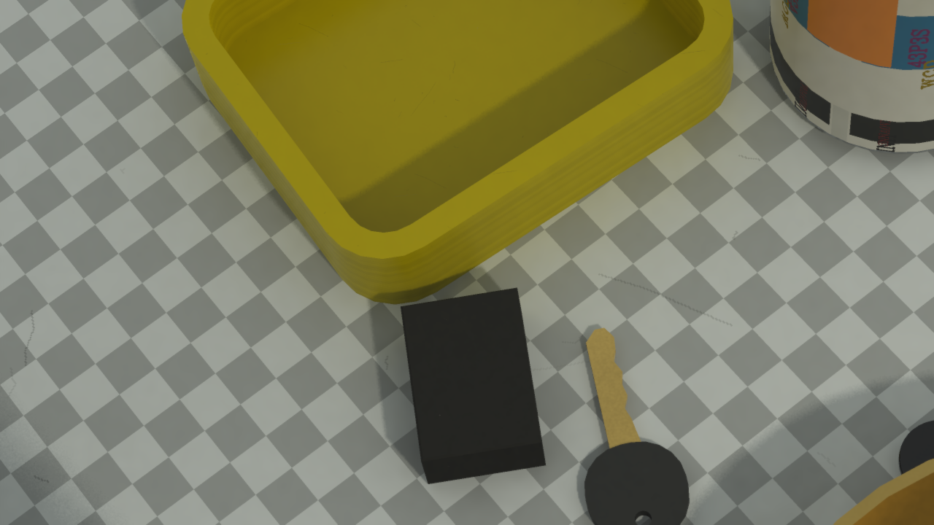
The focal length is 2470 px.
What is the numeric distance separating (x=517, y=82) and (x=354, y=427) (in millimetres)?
103

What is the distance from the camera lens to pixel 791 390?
60.2cm

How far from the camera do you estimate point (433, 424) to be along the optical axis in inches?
23.21

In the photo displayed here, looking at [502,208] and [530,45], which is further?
[530,45]

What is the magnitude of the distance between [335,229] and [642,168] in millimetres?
84

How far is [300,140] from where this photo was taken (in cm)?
64.2

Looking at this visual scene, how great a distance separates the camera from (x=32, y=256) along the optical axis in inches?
25.13

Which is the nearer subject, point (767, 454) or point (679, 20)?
point (767, 454)

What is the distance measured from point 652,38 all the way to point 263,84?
103 mm

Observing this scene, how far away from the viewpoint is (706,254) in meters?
0.620

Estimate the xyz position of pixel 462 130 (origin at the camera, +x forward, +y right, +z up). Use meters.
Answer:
(0.639, -0.001, 0.034)

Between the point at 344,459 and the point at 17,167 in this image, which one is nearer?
the point at 344,459

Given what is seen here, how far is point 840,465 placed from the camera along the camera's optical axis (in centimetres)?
59.2

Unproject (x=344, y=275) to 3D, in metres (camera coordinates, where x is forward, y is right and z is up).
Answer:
(0.621, -0.031, -0.003)

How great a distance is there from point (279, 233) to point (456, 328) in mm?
62

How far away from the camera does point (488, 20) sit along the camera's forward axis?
65.3 cm

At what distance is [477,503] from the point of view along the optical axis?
0.596m

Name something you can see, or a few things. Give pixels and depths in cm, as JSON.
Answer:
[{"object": "key", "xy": [628, 460], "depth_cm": 59.4}]
